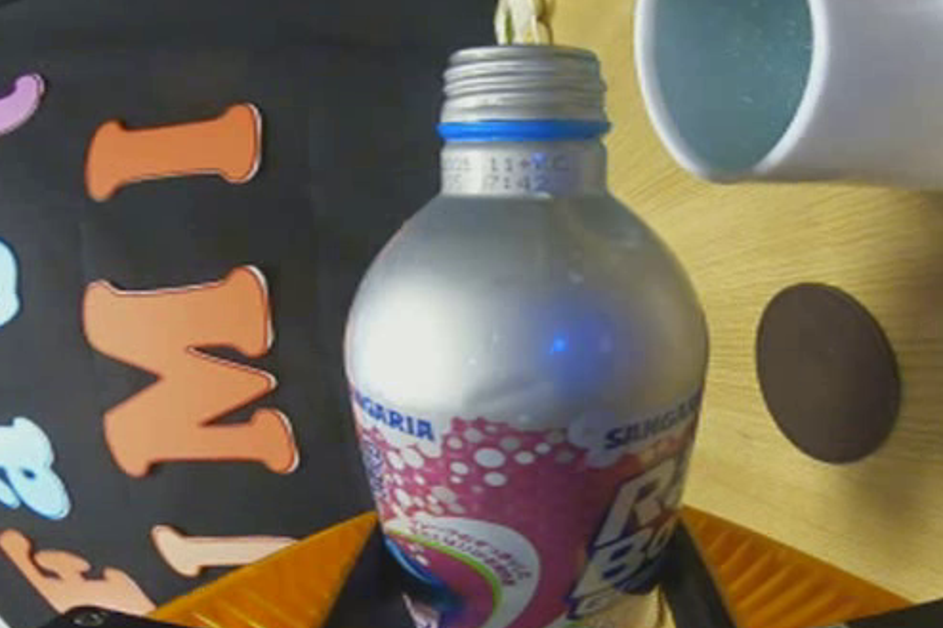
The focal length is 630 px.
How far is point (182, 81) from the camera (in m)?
0.592
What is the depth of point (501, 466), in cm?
9.0
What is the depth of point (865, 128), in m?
0.081
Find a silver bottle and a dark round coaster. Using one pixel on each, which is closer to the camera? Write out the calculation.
Silver bottle: at (522, 319), depth ≈ 8.6 cm
Dark round coaster: at (844, 420), depth ≈ 17.6 cm
Comparison: 8.6 < 17.6
Closer to the camera: silver bottle
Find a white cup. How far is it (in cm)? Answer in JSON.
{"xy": [869, 58], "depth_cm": 7.3}
